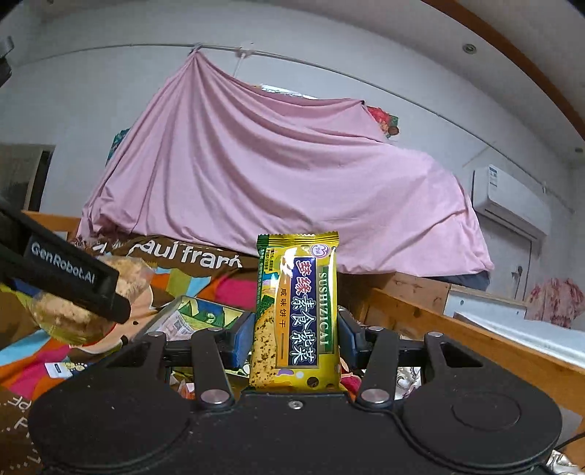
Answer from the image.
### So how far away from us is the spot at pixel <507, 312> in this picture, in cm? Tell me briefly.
The camera is 58.6 cm from the spot at pixel <507, 312>.

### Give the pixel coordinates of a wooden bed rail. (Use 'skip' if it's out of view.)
<457, 329>

